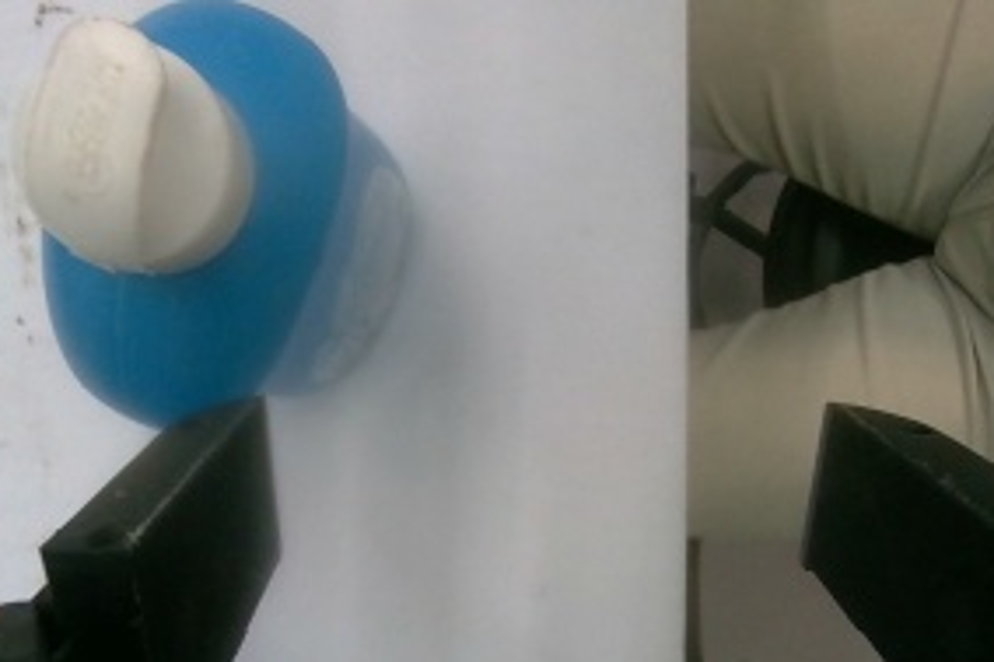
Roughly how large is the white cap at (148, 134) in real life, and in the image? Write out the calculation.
Physical size ≈ 3.2 cm
Opposite edges: (83, 258), (184, 66)
Size in the image = √((184 − 83)² + (258 − 66)²) = 217 px
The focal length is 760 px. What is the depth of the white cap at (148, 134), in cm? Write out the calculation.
Depth = focal length × physical size / size in the image = 760 × 3.2 / 217 = 11.2 cm
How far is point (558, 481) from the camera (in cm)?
30.6
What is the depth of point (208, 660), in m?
0.083
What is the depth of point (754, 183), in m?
0.811
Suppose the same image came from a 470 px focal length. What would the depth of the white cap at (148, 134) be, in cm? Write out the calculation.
Depth = focal length × physical size / size in the image = 470 × 3.2 / 217 = 6.9 cm
